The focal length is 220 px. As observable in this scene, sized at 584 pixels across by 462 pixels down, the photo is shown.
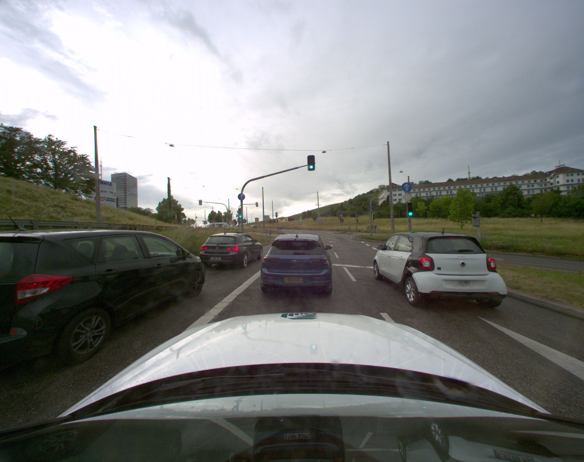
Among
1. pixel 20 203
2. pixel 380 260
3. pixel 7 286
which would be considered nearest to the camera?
pixel 7 286

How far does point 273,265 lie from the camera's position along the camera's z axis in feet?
16.2

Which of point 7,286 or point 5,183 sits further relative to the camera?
point 5,183

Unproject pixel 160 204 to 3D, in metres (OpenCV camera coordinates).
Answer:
(-44.57, -8.31, 71.84)

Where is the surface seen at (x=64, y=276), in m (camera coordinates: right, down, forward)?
(-2.60, 0.52, 2.45)

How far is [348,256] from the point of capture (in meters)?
13.2

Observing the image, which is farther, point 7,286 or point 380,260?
point 380,260

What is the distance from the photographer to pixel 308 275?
4.77 meters

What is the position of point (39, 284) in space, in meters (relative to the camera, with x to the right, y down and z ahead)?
(-2.72, 0.57, 2.32)

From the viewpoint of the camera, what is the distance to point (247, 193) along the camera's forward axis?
18.2 m

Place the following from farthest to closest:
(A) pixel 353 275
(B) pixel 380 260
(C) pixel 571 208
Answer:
1. (C) pixel 571 208
2. (A) pixel 353 275
3. (B) pixel 380 260

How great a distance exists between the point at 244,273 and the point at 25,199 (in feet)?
102

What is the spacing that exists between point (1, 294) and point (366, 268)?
8993mm

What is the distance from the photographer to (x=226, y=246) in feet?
27.4

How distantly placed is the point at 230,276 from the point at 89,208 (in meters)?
34.4

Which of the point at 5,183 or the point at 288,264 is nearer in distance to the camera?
the point at 288,264

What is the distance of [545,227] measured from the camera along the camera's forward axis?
1369 inches

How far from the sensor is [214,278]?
6.86 m

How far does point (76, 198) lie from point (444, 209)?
86.8 meters

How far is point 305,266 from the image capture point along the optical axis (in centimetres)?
493

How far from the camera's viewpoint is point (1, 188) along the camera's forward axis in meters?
22.4

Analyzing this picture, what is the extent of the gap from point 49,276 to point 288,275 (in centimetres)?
358

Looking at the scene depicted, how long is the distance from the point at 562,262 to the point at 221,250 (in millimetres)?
16917
